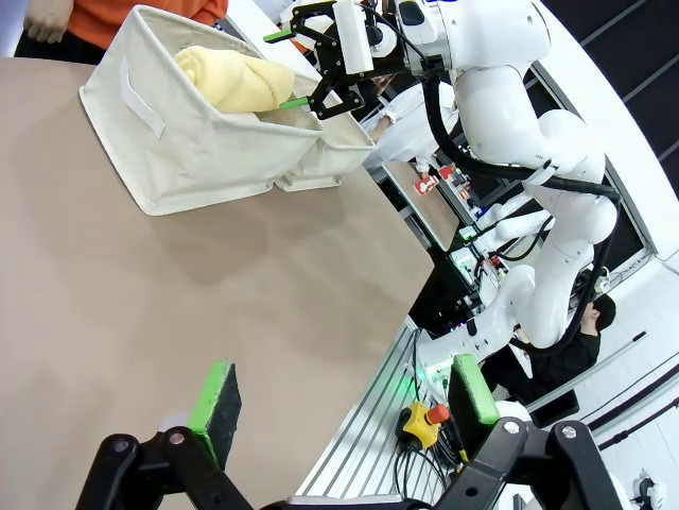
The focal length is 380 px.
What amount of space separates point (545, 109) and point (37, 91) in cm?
438.1

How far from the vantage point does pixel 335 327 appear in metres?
0.533

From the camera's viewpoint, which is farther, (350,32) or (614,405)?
(614,405)

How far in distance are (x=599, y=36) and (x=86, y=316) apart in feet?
15.595

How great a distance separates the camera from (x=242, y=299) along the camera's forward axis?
0.422 m

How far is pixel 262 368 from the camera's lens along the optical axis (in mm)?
384

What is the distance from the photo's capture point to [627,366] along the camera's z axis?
2443 mm

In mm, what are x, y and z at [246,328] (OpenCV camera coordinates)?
(-97, 72, 399)

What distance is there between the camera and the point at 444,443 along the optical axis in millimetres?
815

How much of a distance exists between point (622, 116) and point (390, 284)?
13.200ft

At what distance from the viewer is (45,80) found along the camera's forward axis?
1.109ft

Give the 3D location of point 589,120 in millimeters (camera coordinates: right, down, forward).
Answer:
(2652, -1481, 3246)

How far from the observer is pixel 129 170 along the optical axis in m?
0.369

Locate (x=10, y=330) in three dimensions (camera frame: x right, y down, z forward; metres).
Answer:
(-0.233, 0.049, 0.198)

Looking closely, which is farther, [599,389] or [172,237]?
[599,389]

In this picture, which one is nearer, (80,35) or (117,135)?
(117,135)

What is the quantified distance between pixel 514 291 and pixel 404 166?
1.676 meters

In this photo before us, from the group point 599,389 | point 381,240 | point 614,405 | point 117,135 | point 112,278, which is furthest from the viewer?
point 599,389

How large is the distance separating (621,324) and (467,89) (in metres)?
3.697

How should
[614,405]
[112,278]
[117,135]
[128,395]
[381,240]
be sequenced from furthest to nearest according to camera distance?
[614,405] → [381,240] → [117,135] → [112,278] → [128,395]

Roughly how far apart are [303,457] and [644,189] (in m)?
4.428

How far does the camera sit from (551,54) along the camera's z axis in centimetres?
324.6

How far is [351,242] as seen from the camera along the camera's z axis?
29.44 inches
